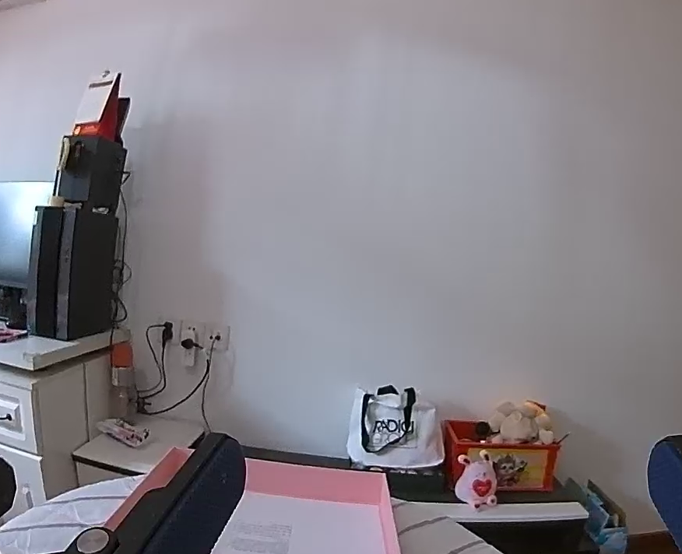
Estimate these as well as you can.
Give the 3D distance separating the spot at x=110, y=120 and the spot at x=266, y=95. Measure in metres. No need to be exact.

approx. 0.5 m

The spot at x=266, y=95 or the spot at x=52, y=328: which one is farther away from the camera?

the spot at x=266, y=95

depth of the spot at x=110, y=120
Measure in metres. No need to be exact.

approx. 1.4 m

Could you estimate how far the spot at x=386, y=214 is from the camera, in metres? No need to be exact.

approx. 1.5 m

how far between the spot at x=319, y=362 and the spot at x=386, y=214
Measure in metres. No need to be exact.

approx. 0.5 m

How far away from the viewer does the spot at x=410, y=17 sit, in metres? No need to be exact.

approx. 1.5 m

Find the distance between the spot at x=319, y=362 and the camera. Measure in metres. No need to be exact.

approx. 1.5 m

